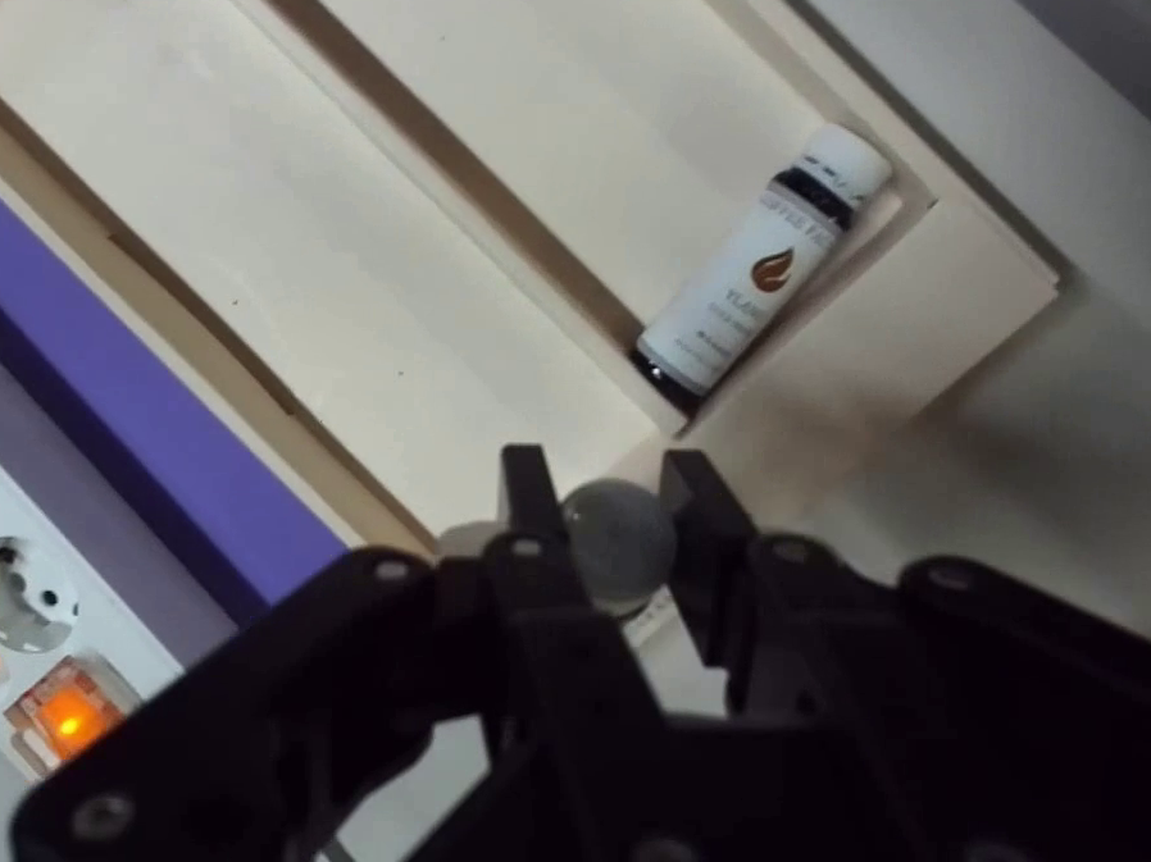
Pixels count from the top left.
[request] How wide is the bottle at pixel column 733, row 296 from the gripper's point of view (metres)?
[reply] It measures about 0.021 m.
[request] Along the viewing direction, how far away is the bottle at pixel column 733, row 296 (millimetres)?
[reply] Around 245 mm.
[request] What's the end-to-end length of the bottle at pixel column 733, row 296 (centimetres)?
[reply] close to 8.0 cm
